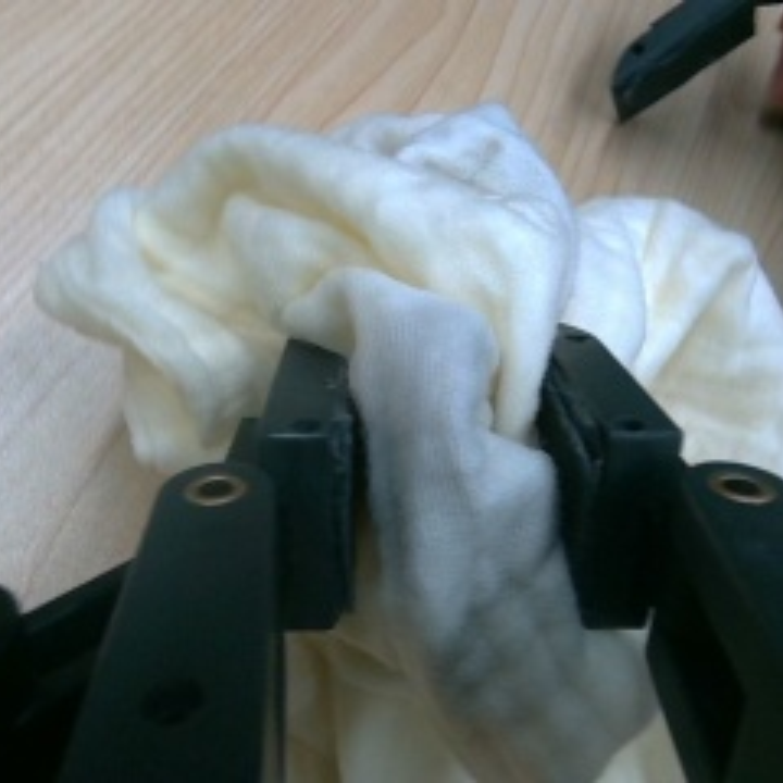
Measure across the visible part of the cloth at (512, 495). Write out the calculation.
Real size: about 8.6 cm
Endpoints: (322, 137), (638, 730)
Size in pixels = sqrt((638 - 322)^2 + (730 - 137)^2) = 672 px
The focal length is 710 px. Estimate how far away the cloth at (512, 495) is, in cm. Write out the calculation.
Depth = focal length * real size / size in pixels = 710 * 8.6 / 672 = 9.1 cm
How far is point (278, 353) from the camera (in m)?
0.104
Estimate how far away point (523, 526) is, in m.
0.083
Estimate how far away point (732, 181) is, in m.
0.213
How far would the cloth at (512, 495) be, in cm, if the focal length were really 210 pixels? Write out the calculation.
Depth = focal length * real size / size in pixels = 210 * 8.6 / 672 = 2.7 cm
